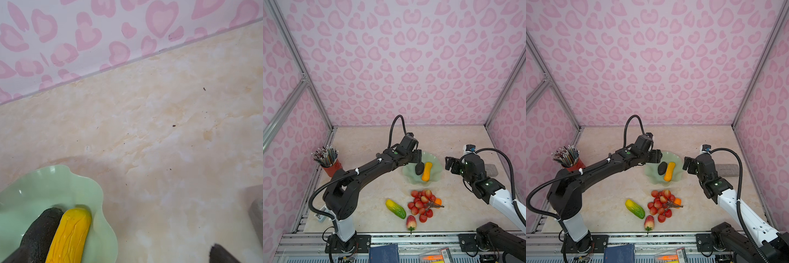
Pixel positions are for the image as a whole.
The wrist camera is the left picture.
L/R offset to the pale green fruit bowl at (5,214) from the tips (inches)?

6.9 inches to the left.

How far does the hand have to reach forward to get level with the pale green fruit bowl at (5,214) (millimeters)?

~156 millimeters.

